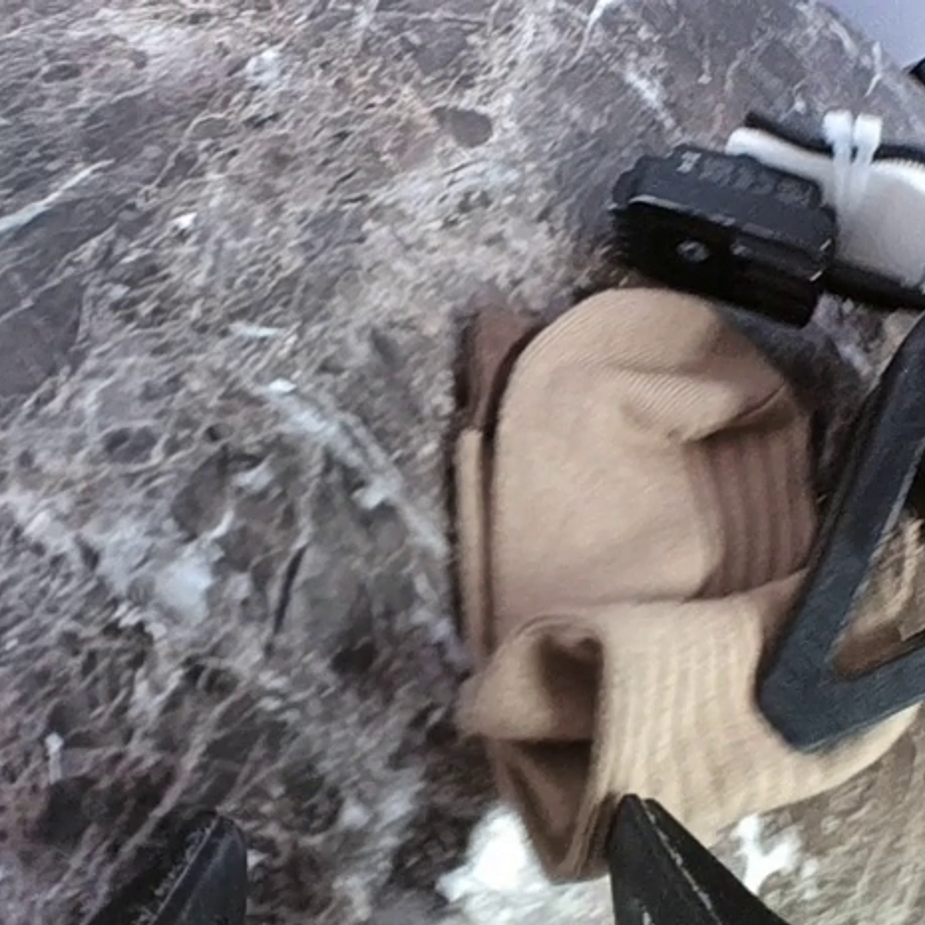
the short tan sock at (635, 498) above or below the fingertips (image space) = above
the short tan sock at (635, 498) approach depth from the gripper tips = 60mm
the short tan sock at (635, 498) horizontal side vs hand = right
